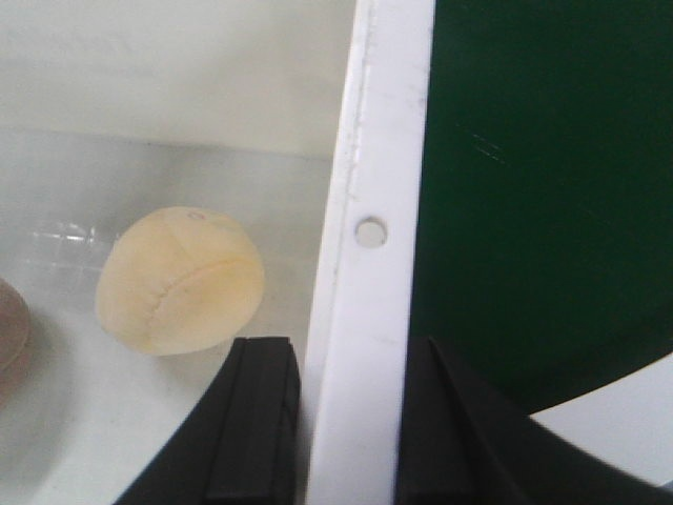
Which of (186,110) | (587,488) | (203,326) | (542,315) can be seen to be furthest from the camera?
(542,315)

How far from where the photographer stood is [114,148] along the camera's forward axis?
1.193ft

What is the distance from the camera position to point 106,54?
0.893 feet

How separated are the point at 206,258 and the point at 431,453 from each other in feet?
0.629

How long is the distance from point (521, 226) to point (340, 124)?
1.099 feet

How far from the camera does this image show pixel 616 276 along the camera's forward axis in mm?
395

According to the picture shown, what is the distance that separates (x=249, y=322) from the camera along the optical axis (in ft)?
1.003

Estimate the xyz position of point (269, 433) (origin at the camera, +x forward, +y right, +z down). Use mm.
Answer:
(80, -10, 30)

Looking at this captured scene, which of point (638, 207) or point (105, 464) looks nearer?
point (105, 464)

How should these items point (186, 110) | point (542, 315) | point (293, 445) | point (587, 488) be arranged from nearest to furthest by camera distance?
point (587, 488) < point (293, 445) < point (186, 110) < point (542, 315)

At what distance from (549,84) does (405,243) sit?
43.3 centimetres

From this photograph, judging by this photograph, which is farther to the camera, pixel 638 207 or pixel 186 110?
pixel 638 207

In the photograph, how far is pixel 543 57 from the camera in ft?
1.587

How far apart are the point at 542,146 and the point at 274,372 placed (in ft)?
1.333

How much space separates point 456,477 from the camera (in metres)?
0.073

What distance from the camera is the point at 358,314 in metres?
0.094

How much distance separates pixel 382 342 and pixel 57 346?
11.39 inches

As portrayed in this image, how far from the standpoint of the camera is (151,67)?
11.01 inches

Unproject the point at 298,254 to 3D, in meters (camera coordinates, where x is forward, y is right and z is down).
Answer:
(0.327, -0.024, 0.012)

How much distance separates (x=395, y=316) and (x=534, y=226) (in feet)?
1.148

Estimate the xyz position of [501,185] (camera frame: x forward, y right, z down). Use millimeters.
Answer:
(427, 136, -41)

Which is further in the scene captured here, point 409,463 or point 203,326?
point 203,326

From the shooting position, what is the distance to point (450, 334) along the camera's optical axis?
379 mm
